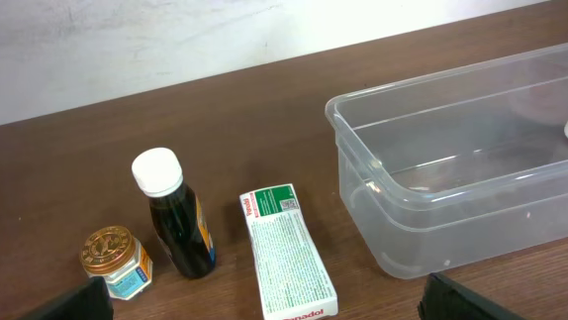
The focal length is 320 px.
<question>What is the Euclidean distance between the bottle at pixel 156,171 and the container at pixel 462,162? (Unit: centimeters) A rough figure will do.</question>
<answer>30 centimeters</answer>
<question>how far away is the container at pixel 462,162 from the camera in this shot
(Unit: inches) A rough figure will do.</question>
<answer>13 inches</answer>
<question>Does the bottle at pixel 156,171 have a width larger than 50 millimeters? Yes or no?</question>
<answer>no</answer>
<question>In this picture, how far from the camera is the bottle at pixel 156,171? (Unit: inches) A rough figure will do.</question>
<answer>8 inches</answer>
